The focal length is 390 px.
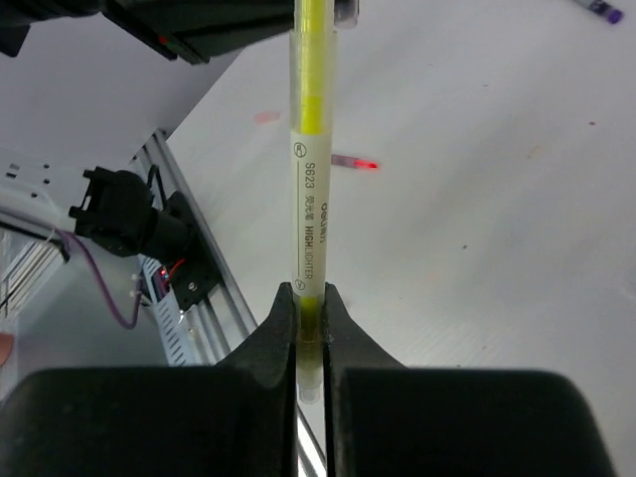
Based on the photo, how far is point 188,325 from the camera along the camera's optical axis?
1.597 feet

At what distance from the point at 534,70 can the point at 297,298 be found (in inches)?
13.97

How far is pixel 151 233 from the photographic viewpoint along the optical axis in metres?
0.482

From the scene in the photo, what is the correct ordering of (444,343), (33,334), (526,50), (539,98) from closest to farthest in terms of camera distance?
(444,343), (539,98), (526,50), (33,334)

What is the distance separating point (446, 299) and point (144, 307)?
16.67 inches

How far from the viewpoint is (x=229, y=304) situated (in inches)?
18.15

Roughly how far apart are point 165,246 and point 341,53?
0.339 metres

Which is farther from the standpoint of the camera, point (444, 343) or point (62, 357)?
point (62, 357)

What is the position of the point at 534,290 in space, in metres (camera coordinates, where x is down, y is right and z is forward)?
(0.038, 0.160, 0.288)

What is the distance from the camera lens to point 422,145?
392mm

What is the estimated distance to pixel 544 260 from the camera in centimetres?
29.2

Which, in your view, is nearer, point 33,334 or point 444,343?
point 444,343

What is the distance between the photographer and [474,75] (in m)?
0.388

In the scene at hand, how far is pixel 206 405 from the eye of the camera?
1.29 inches

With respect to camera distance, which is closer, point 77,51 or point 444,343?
point 444,343

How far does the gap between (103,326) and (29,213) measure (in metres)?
0.239

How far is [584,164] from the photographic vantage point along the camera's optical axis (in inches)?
11.83

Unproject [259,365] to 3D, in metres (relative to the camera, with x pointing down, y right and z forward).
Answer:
(0.025, -0.012, 0.077)

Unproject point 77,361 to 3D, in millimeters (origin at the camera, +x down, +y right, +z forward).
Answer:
(190, -371, 600)

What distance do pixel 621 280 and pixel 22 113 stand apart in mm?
802

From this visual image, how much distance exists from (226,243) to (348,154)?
192mm

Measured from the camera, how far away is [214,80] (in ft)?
2.403

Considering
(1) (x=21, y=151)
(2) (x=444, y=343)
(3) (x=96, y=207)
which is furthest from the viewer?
(1) (x=21, y=151)
